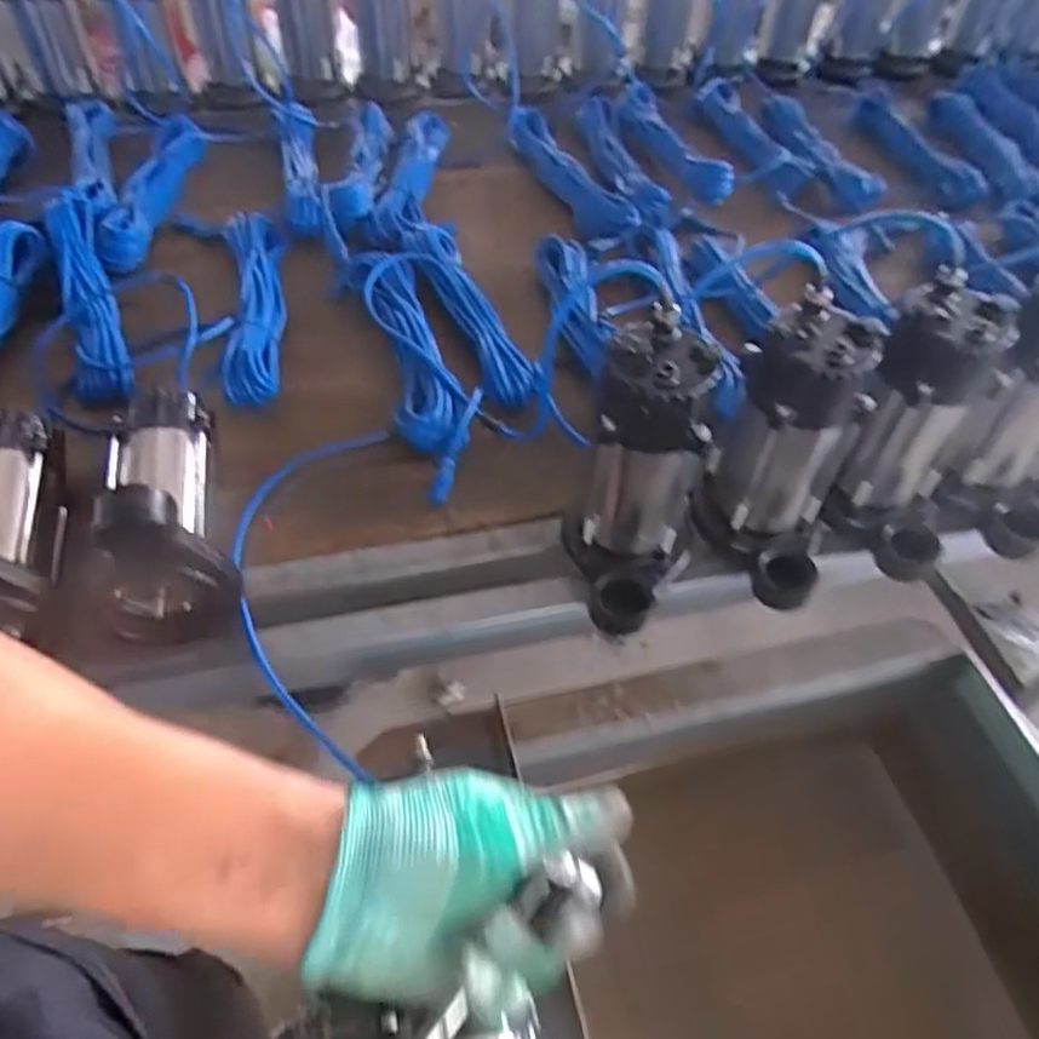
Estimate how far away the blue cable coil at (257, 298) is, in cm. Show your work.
Edge pixels: (257, 212), (251, 407)
Real size ~ 24.0 cm
Size in pixels = sqrt((257 - 251)**2 + (407 - 212)**2) = 195 px
Focal length ~ 760 px
Distance from the camera = focal length * real size / size in pixels = 760 * 24.0 / 195 = 93.5 cm
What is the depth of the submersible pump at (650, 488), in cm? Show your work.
Edge pixels: (680, 314), (600, 630)
Real size ~ 27.4 cm
Size in pixels = sqrt((680 - 600)**2 + (630 - 314)**2) = 326 px
Distance from the camera = focal length * real size / size in pixels = 760 * 27.4 / 326 = 63.9 cm
